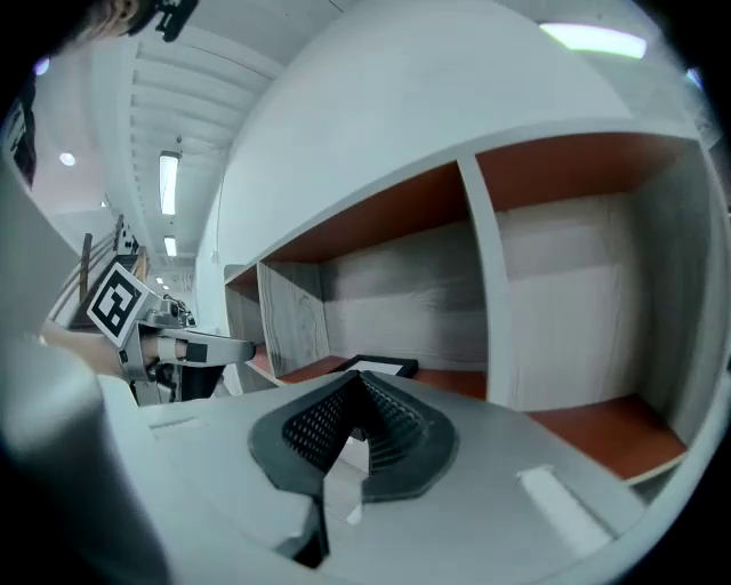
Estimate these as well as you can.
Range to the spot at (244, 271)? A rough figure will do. approx. 0.32 meters
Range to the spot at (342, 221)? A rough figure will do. approx. 0.17 meters
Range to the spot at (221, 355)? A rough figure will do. approx. 0.14 meters
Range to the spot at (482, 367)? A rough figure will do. approx. 0.19 meters
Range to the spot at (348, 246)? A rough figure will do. approx. 0.27 meters
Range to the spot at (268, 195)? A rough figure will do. approx. 0.52 meters
